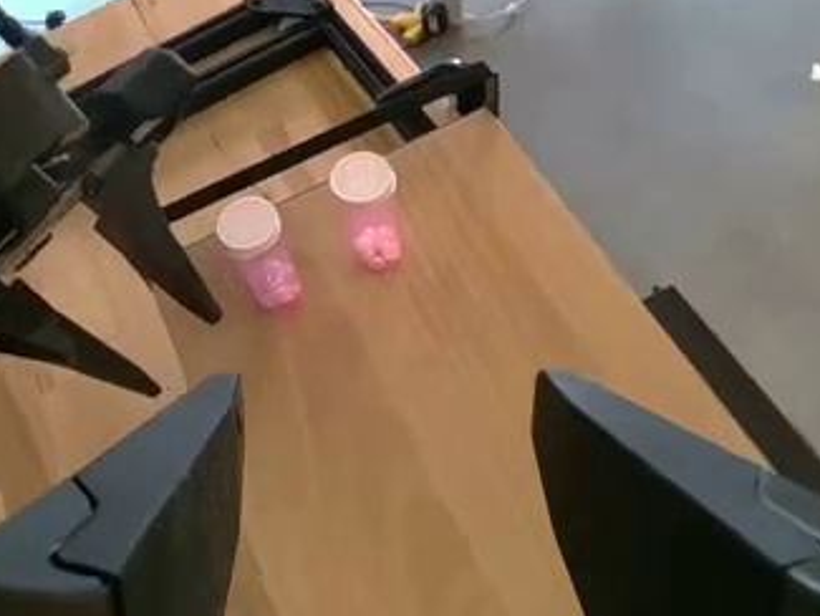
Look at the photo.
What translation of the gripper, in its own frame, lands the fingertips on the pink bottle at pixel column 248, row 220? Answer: 4.3 centimeters left, 5.2 centimeters down, 24.3 centimeters forward
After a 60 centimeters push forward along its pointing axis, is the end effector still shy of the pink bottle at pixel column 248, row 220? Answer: no
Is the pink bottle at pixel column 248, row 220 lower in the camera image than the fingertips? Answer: no
